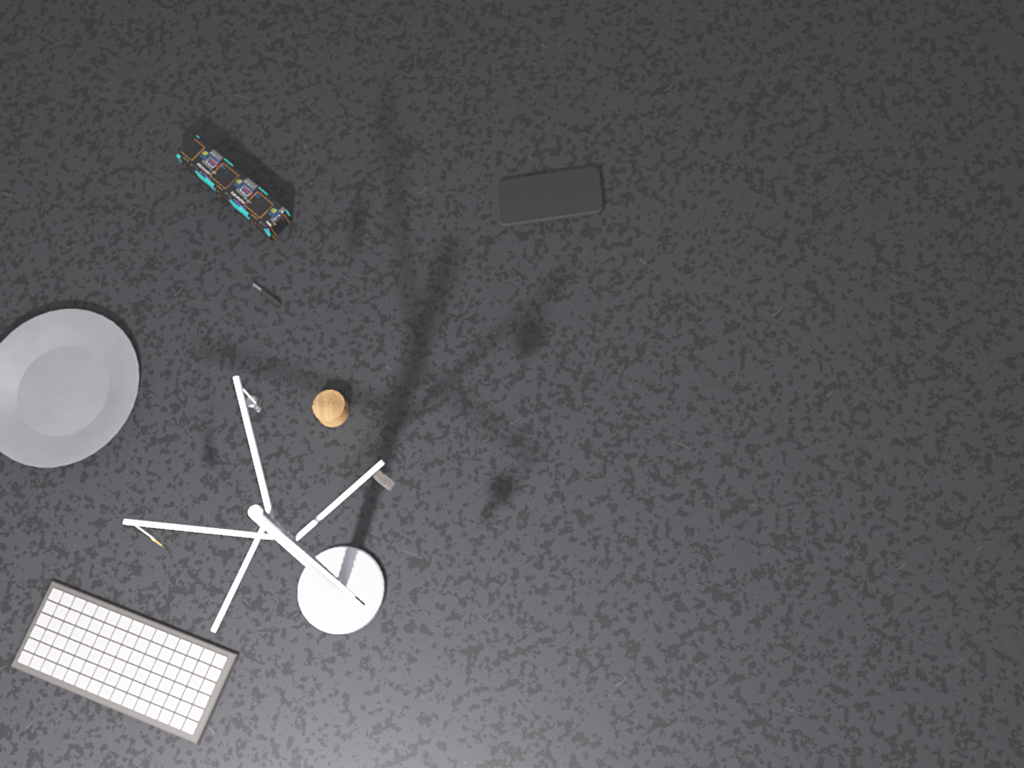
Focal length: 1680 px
the plate at (64, 387) camera distance (m) = 2.49
line length the spot at pixel (913, 71) to the spot at pixel (212, 666) (m) = 1.31
real distance the plate at (64, 387) to the keyboard at (125, 662) (m) = 0.44
camera-to-keyboard at (125, 662) distance (m) = 2.32
